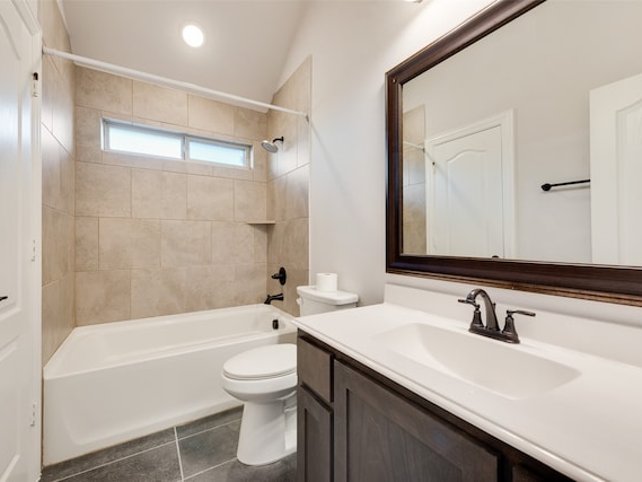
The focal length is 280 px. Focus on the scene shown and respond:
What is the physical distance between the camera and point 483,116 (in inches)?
42.3

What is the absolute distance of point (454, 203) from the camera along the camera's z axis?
118cm

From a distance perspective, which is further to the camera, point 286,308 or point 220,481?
point 286,308

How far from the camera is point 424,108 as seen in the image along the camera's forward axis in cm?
128

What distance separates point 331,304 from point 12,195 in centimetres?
150

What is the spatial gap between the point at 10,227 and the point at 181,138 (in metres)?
1.66

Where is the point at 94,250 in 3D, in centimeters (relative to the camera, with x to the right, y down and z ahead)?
(-176, 7, 217)

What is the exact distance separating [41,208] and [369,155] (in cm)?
168

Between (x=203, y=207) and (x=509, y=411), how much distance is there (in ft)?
8.54

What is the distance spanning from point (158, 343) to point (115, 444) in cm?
81

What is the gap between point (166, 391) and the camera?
5.71ft

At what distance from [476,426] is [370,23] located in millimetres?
1858

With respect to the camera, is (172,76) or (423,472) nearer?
(423,472)

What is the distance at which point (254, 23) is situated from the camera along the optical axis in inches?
88.3

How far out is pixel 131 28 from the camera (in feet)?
6.85

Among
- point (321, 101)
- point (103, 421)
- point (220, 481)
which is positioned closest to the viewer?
point (220, 481)

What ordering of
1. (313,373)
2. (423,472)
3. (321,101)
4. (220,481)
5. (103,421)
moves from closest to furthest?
(423,472) < (313,373) < (220,481) < (103,421) < (321,101)

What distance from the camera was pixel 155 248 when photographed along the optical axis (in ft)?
7.87

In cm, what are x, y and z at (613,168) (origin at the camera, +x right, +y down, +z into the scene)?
(79, -20, 76)

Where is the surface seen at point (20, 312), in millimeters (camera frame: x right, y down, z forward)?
(-1293, 306, 1205)

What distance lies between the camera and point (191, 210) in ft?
8.33

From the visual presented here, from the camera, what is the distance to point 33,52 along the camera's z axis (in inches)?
51.9

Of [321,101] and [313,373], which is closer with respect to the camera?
[313,373]
